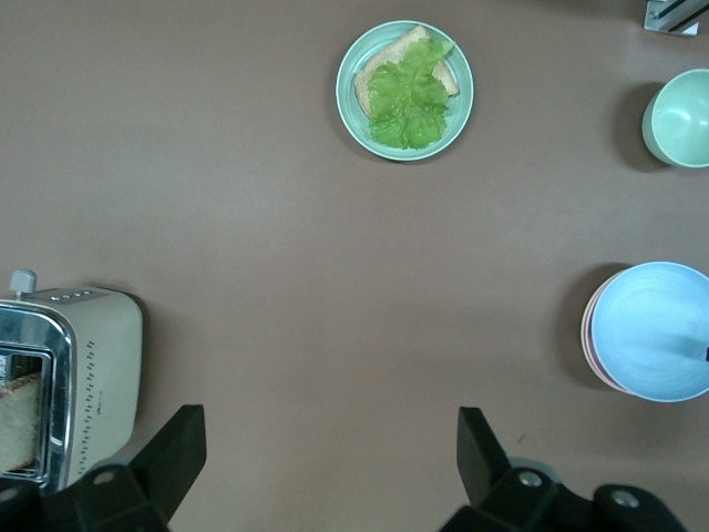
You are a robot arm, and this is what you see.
camera-to-blue plate at x=654, y=330 distance: 65.0 centimeters
the point at x=564, y=110 observed depth: 65.1 centimeters
the point at x=353, y=447 distance from lens: 67.1 centimeters
the point at x=1, y=315 depth: 46.7 centimeters
the point at x=476, y=427 z distance from camera: 13.2 centimeters
